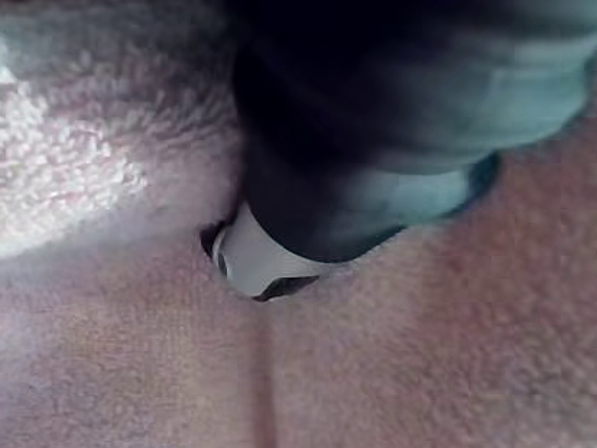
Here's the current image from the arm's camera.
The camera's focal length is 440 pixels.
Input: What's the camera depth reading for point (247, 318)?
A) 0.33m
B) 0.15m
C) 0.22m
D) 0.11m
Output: D
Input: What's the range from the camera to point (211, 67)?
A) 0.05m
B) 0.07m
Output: B
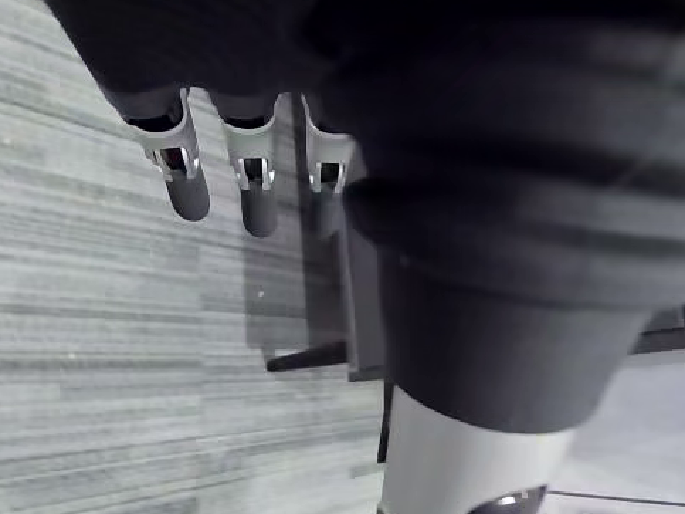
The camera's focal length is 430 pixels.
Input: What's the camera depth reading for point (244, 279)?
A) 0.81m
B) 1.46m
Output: A
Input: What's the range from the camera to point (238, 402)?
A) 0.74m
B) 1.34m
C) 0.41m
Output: A
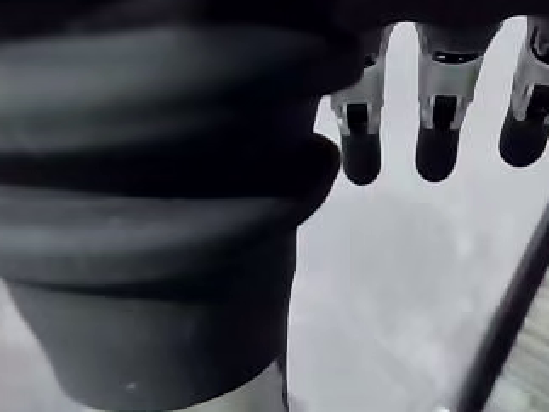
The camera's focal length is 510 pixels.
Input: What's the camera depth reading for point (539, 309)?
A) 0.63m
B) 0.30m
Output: A
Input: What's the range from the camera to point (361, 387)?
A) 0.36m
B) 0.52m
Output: B
